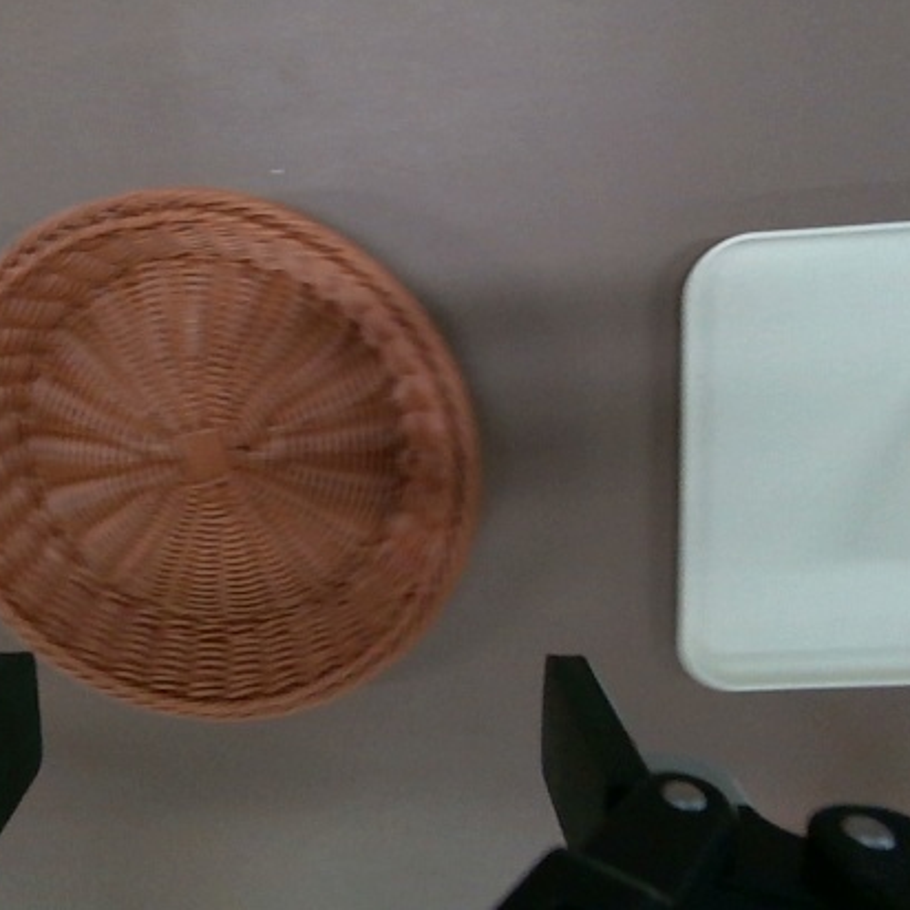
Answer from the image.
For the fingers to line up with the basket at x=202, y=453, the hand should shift 7.7 centimetres left.
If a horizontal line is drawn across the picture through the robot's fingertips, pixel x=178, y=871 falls below it.
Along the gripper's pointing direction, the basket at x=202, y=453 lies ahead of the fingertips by 32.3 centimetres.
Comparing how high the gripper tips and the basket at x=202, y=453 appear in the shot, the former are lower.
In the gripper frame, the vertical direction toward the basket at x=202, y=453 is down.
